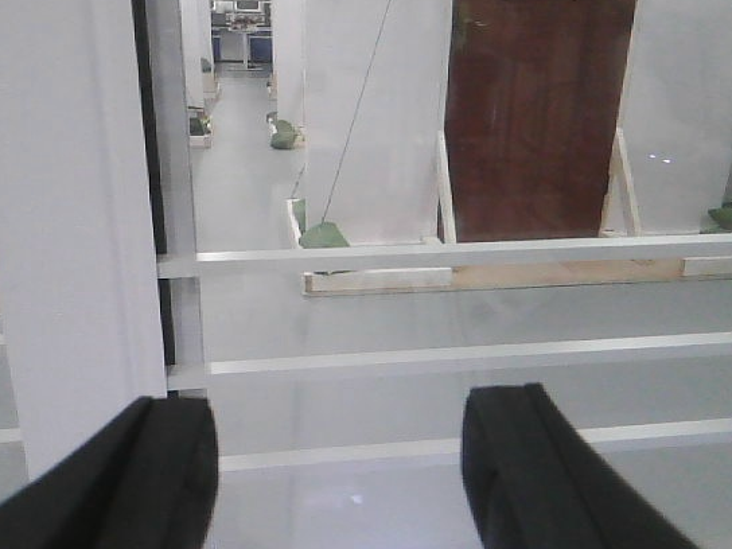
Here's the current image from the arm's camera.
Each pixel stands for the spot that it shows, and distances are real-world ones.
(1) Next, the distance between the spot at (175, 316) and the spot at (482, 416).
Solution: Straight line: 30.0 cm.
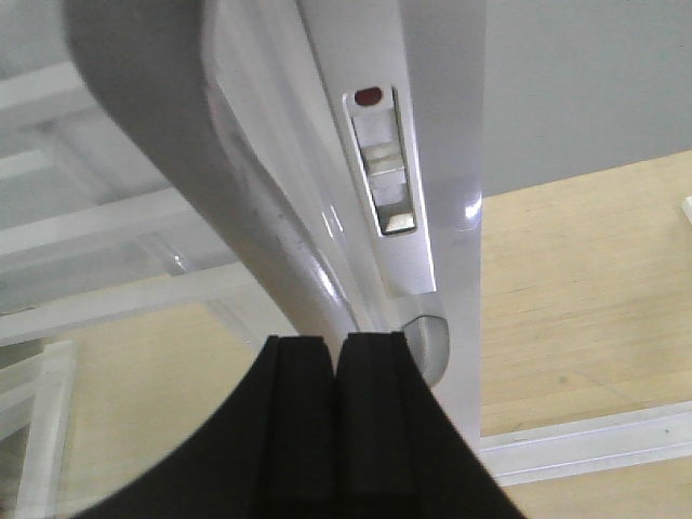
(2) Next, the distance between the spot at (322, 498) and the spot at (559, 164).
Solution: Straight line: 133.6 cm.
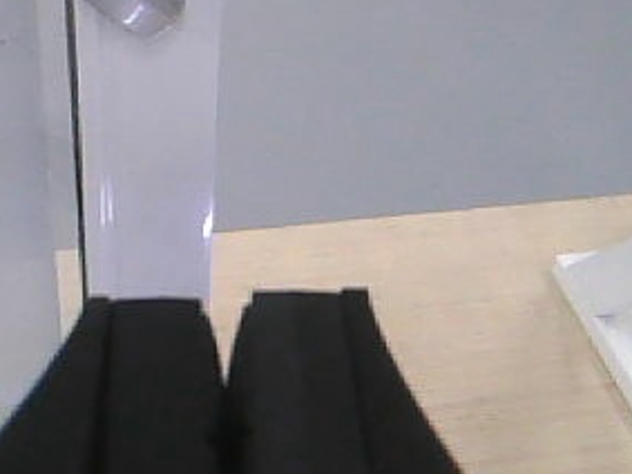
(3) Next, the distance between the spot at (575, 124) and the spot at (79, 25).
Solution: Straight line: 132.2 cm.
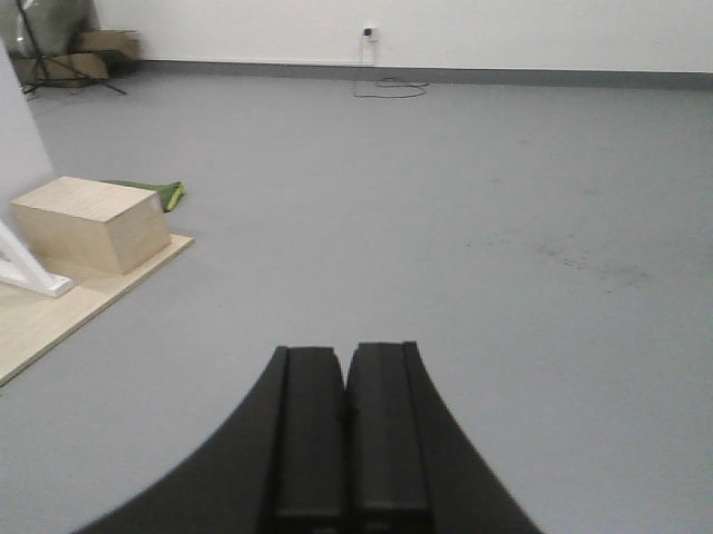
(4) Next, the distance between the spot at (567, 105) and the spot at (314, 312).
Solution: Straight line: 209.6 cm.
